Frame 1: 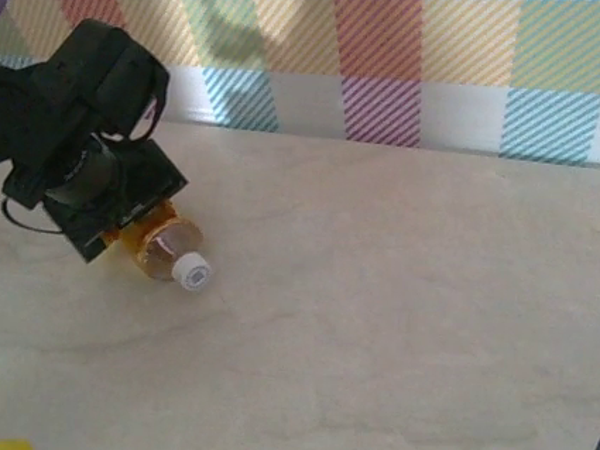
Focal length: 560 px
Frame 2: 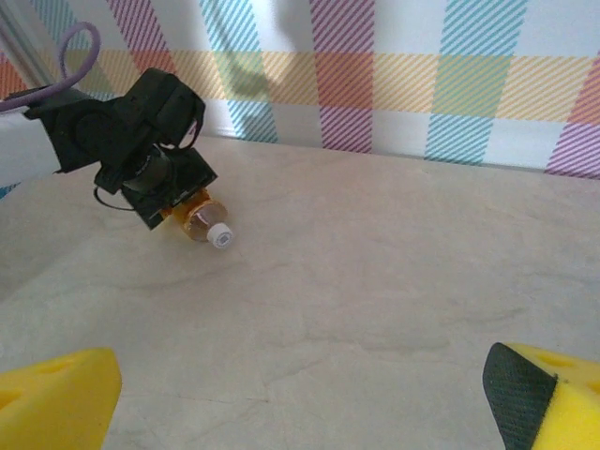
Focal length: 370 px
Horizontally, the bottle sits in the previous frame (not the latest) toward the left.
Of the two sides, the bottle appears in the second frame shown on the left.
